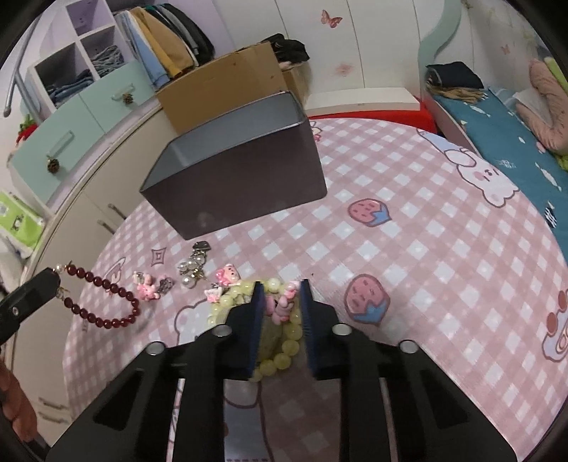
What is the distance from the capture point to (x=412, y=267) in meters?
0.117

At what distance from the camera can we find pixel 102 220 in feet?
1.841

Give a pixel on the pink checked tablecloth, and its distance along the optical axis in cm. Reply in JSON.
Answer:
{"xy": [408, 231], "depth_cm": 13.2}

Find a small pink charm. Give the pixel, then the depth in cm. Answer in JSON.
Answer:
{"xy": [284, 305], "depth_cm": 12.0}

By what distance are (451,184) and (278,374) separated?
0.192 meters

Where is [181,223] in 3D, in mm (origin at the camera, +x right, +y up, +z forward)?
(-88, 12, 182)

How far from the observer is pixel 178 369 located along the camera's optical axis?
6.1 centimetres

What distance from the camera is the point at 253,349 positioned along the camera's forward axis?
71mm

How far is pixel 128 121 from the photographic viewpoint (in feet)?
2.261

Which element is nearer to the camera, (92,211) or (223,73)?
(92,211)

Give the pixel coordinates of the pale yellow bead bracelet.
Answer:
(280, 350)

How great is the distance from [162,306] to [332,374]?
15.3 cm

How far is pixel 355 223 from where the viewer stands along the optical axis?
0.151 metres

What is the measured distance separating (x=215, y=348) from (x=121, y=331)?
0.170 m

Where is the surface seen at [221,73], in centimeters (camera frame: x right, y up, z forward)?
(-20.0, 55.4, 57.4)

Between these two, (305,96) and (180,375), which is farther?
(305,96)

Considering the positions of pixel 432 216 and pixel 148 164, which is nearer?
pixel 432 216

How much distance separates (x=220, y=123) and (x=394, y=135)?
186 mm

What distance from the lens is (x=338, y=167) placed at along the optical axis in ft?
0.626

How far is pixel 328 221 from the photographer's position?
159mm

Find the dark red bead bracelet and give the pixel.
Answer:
[103,302]
